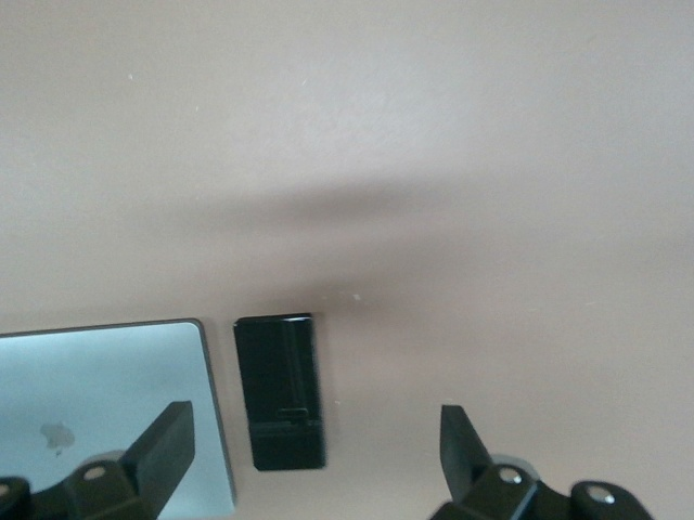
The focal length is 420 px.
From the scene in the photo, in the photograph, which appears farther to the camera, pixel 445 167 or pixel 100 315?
pixel 100 315

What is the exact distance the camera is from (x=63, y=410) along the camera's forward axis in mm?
395

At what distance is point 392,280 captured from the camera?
1.228 feet

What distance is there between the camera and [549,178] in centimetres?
35.3

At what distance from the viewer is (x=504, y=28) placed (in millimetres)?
326

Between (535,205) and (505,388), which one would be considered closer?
(535,205)

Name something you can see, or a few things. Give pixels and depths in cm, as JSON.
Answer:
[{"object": "bench", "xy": [435, 141], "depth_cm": 34.6}]

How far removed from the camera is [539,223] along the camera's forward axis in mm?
362

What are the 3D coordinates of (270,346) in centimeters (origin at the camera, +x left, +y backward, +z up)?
(7.2, -38.1, -7.7)

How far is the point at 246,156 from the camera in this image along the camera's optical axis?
0.35 metres

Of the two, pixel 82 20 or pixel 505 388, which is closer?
pixel 82 20

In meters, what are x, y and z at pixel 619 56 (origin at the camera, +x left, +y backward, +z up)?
(-0.215, -0.330, 0.163)

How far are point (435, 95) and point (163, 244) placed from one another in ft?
0.86

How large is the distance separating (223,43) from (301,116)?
0.268 ft

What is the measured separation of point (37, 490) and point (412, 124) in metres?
0.50

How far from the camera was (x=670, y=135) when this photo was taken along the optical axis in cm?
34.5

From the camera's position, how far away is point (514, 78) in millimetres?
334

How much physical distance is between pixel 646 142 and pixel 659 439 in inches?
11.36
